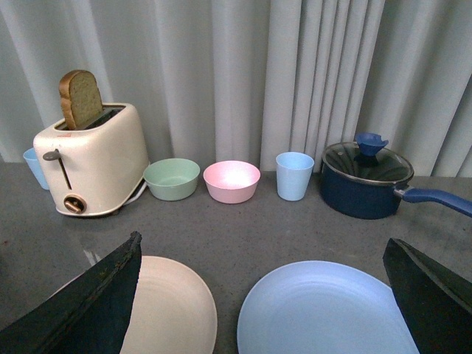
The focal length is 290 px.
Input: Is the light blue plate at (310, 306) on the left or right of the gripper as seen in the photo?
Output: right
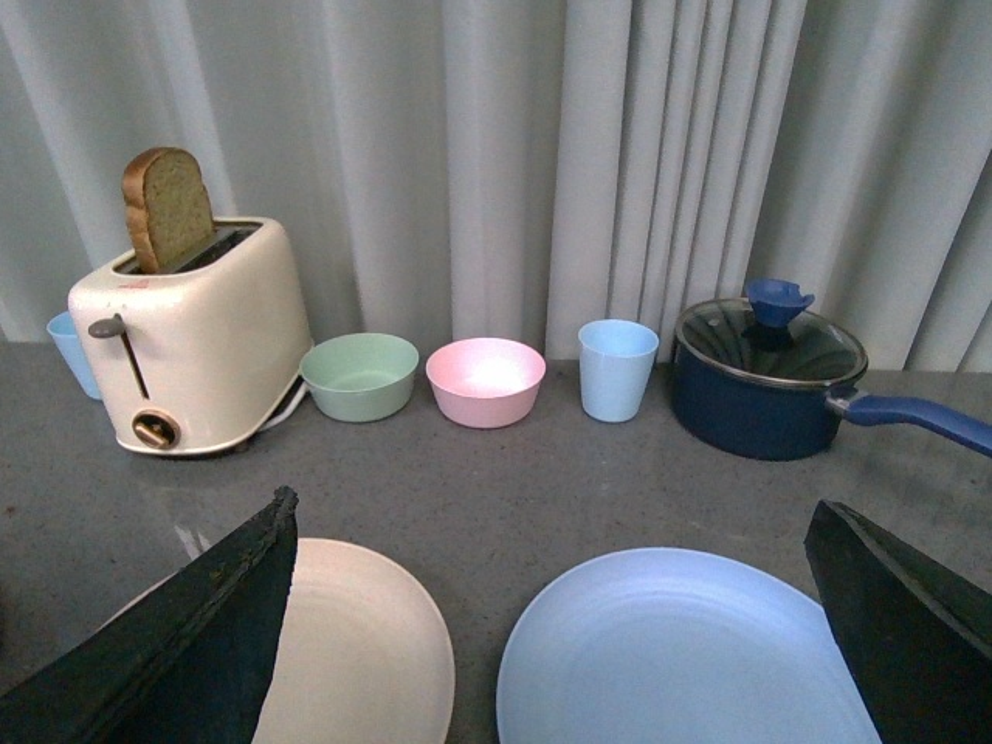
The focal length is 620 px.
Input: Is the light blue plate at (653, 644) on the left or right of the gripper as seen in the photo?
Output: right
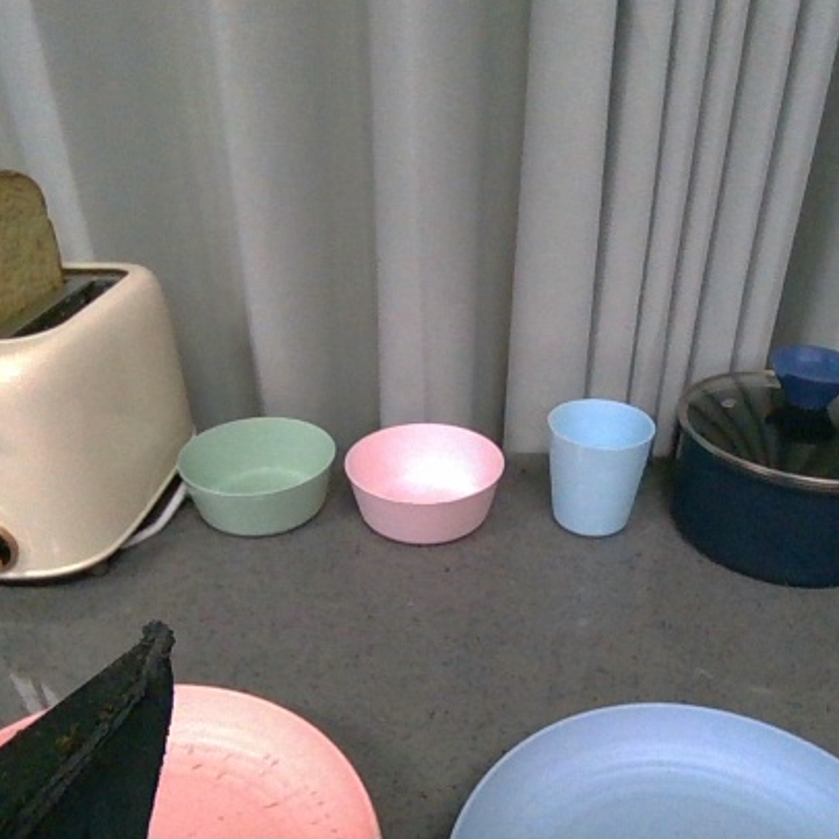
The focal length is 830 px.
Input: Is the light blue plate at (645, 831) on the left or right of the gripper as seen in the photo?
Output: right
